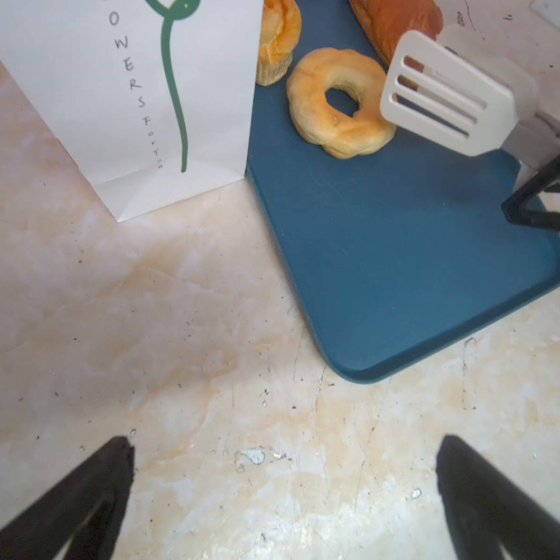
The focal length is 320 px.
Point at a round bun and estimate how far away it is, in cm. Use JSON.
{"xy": [329, 68], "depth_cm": 28.1}
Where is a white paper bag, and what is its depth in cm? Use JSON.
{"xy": [80, 51], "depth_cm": 12.8}
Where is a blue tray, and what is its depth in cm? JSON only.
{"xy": [409, 263], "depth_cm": 28.1}
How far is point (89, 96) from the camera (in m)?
0.147
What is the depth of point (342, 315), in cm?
25.9
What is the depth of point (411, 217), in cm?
29.3
